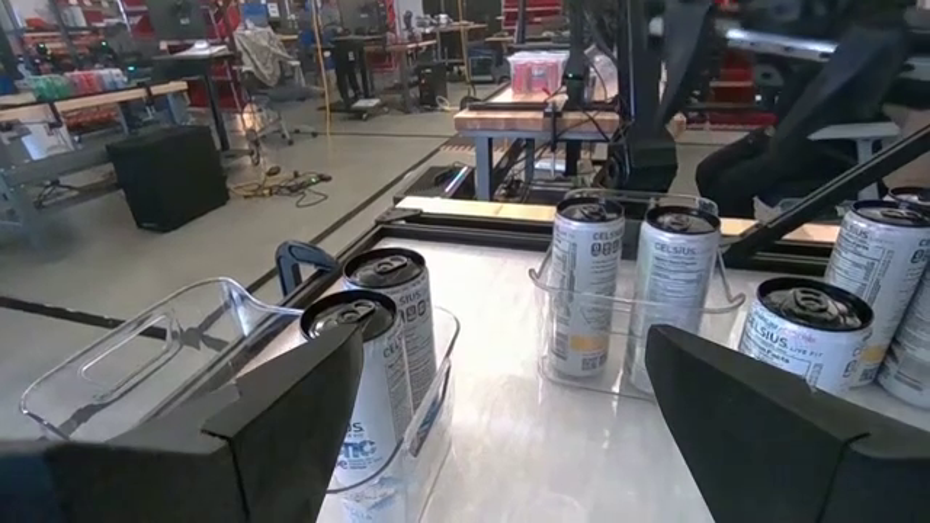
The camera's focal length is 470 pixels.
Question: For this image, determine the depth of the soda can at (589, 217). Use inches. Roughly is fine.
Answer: 15 inches

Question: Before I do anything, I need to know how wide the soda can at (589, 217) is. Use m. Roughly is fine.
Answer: 0.05 metres

